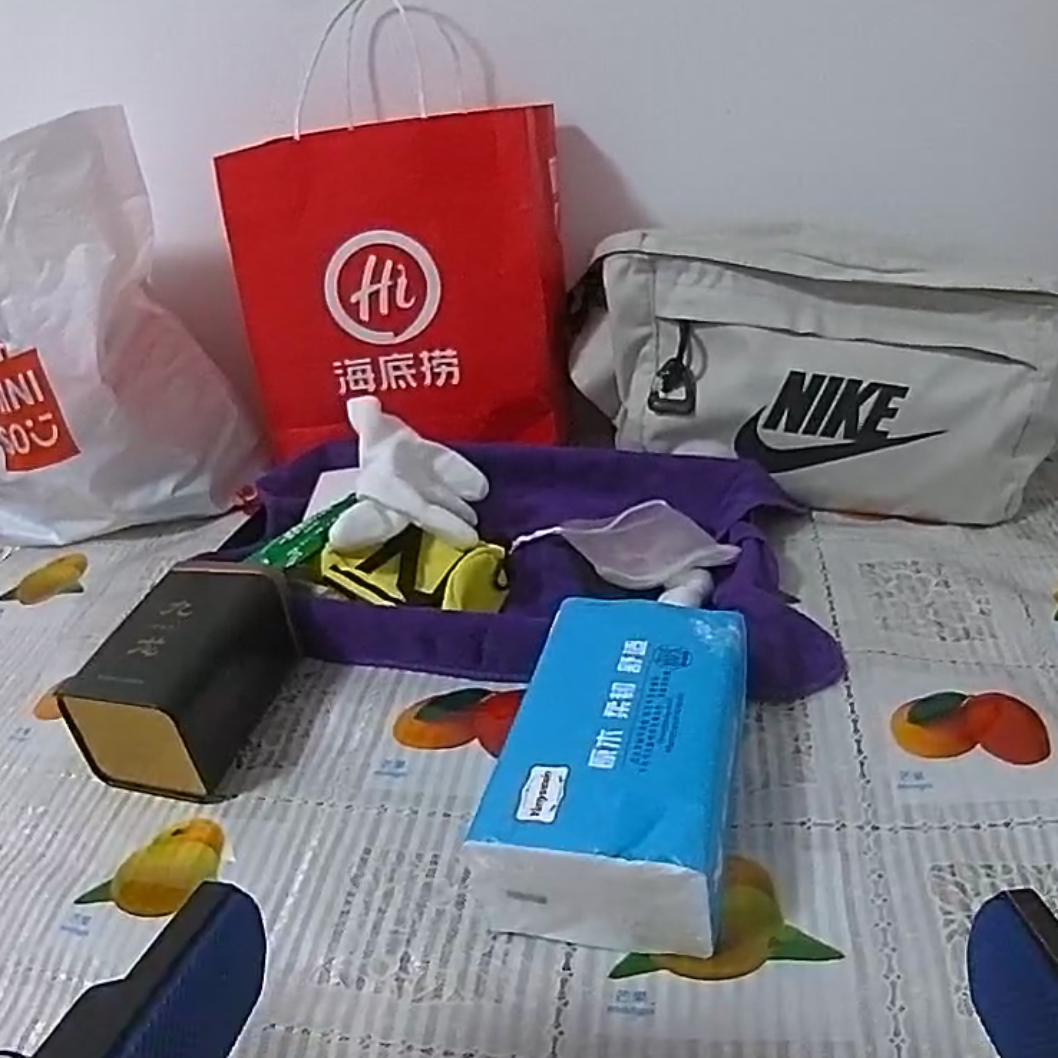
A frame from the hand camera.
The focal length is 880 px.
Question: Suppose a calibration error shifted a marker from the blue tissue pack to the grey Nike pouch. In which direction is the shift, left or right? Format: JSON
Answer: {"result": "right"}

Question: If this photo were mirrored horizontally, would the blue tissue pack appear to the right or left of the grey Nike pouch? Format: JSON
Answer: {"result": "right"}

